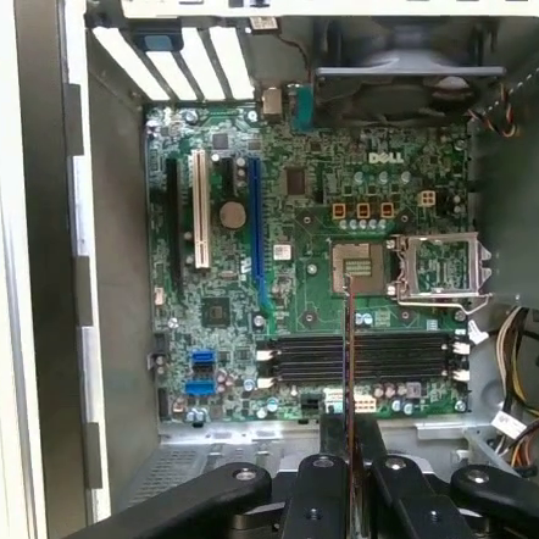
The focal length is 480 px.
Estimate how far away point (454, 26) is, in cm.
22.2
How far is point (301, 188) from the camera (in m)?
0.365
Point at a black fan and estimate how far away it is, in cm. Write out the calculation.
Position in the image: (393, 78)
Endpoints: (314, 74), (503, 71)
Apparent span = sqrt((503 - 314)^2 + (74 - 71)^2) = 189 px
Real span: about 8.9 cm
Depth = focal length * real span / apparent span = 480 * 8.9 / 189 = 22.6 cm
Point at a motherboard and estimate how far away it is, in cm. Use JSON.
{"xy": [268, 212], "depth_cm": 36.8}
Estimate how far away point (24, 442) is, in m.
0.388
